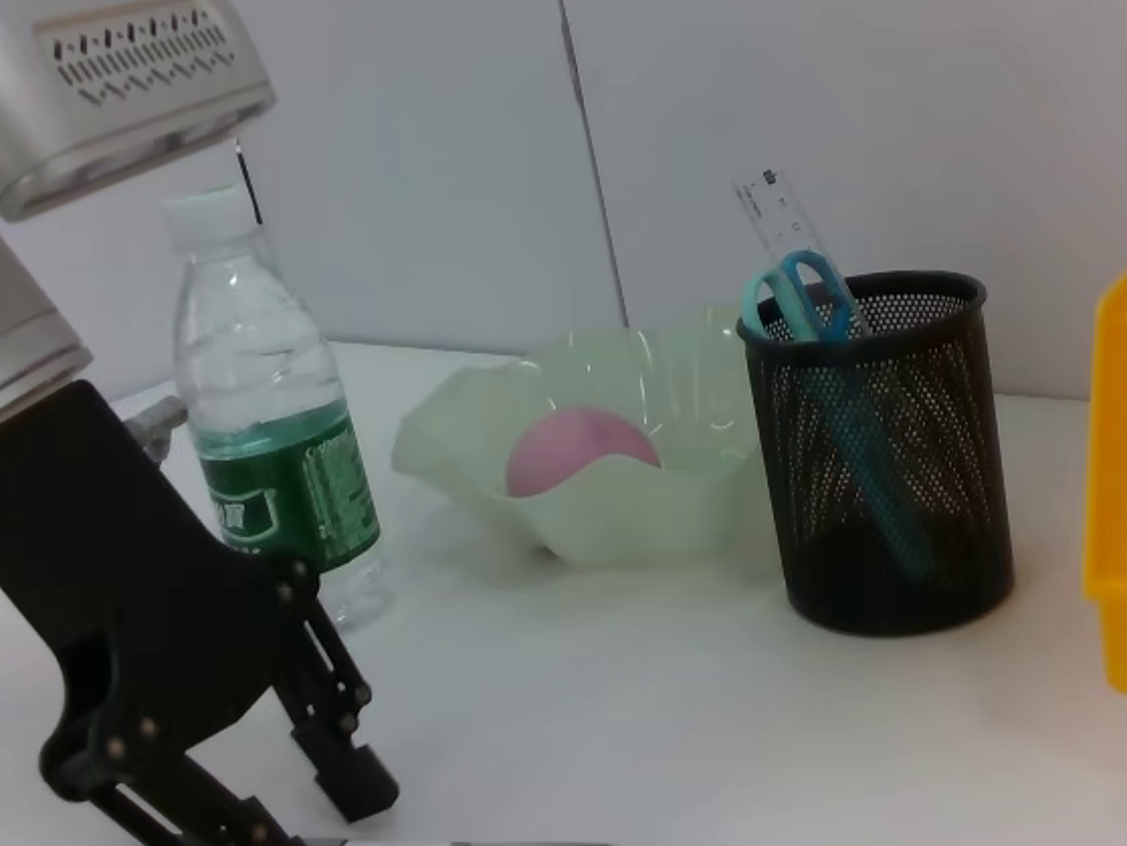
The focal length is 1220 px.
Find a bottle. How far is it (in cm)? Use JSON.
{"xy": [257, 380], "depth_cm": 46.2}
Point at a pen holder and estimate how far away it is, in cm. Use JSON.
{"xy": [899, 392], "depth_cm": 38.6}
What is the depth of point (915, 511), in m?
0.402
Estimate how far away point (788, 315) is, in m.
0.427
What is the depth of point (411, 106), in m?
0.835
